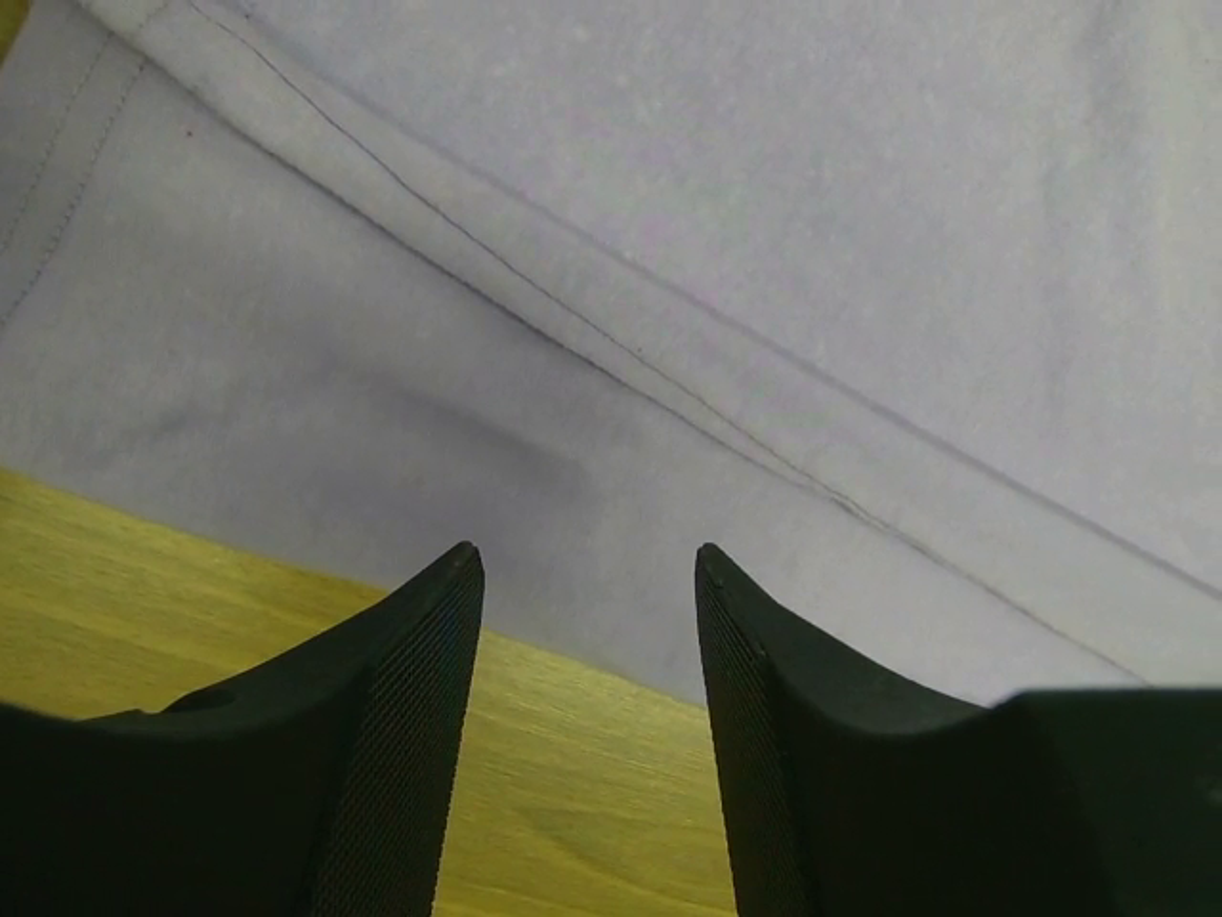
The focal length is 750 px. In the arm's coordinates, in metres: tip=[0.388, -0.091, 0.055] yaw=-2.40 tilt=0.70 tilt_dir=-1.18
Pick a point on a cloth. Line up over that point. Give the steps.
Cloth: at (825, 287)
Spot straight below the gripper: (547, 511)
Error right in the picture: about 0.073 m
Error up in the picture: about 0.053 m
Picture right, in the arm's axes = (cos(yaw), sin(yaw)) = (cos(-2.40), sin(-2.40)) = (-0.737, -0.675)
Picture up, in the arm's axes = (-sin(yaw), cos(yaw)) = (0.675, -0.737)
Move = error right * picture right + error up * picture up = 0.073 * (-0.737, -0.675) + 0.053 * (0.675, -0.737) = (-0.018, -0.088) m
New position = tip + move = (0.388, -0.091) + (-0.018, -0.088) = (0.370, -0.179) m
Distance to move = sqrt((-0.018)^2 + (-0.088)^2) = 0.090 m
Lined up before moving (within 0.02 m)? 0.090 >= 0.02, so no
